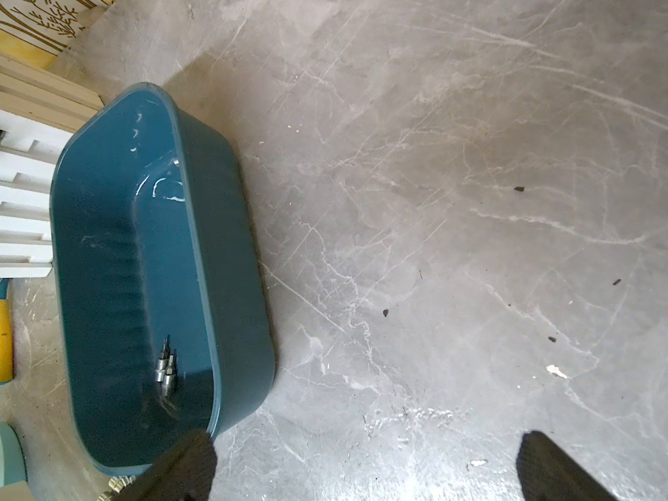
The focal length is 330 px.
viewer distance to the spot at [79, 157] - 29cm.
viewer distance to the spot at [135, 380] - 30cm.
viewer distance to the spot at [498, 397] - 18cm.
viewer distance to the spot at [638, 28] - 16cm.
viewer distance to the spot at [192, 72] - 33cm.
